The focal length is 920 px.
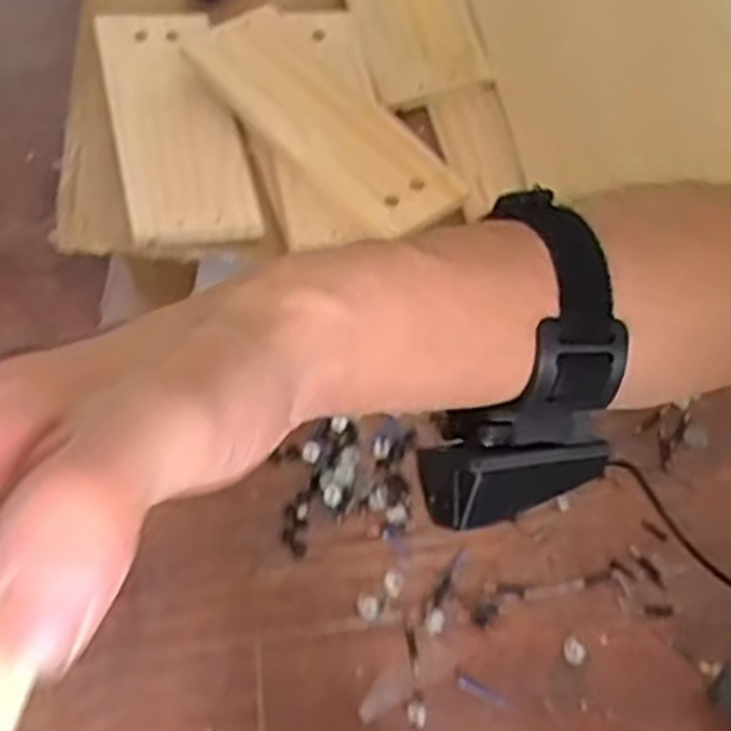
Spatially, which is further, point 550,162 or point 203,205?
point 550,162

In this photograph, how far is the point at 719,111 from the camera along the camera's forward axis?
33.99 inches

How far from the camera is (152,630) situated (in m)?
0.712

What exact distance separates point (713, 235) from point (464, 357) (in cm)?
10.2

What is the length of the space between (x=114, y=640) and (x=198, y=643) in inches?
2.58

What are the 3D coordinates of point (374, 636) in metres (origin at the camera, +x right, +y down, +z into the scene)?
(0.007, 0.203, 0.685)

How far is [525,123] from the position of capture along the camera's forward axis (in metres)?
1.089

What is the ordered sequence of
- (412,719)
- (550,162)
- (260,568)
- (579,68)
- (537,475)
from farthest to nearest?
(550,162) > (579,68) > (260,568) > (412,719) > (537,475)

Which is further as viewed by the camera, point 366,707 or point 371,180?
point 371,180

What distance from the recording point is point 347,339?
0.251 meters

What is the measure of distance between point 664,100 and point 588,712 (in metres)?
0.598

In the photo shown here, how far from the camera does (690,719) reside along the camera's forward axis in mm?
627

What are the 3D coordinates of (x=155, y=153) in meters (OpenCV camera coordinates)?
(-0.185, -0.186, 0.816)

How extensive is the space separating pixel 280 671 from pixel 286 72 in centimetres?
53.8

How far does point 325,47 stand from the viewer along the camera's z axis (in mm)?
900

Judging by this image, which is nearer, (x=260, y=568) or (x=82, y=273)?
(x=260, y=568)

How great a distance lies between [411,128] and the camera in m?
0.862

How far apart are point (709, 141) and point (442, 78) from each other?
0.911 ft

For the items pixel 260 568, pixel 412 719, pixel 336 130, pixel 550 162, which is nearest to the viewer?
pixel 412 719

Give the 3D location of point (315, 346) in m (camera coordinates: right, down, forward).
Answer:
(-0.013, -0.005, 0.248)

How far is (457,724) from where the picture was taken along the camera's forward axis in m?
0.643

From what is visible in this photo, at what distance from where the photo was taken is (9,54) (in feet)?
3.575

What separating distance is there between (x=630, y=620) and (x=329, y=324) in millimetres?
508
